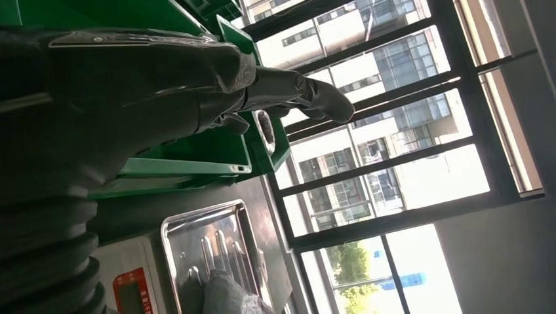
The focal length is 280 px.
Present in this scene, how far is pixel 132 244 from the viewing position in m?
0.262

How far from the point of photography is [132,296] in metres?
0.253

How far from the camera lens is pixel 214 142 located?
0.495 meters

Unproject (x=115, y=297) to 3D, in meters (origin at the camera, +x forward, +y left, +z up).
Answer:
(0.244, 0.143, -0.125)

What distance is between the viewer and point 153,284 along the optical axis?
10.43 inches

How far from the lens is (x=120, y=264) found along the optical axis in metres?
0.252

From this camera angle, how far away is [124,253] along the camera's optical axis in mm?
256

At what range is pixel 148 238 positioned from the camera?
27.1cm

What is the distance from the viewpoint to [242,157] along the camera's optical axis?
48.0 centimetres

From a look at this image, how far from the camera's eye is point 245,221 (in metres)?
0.469
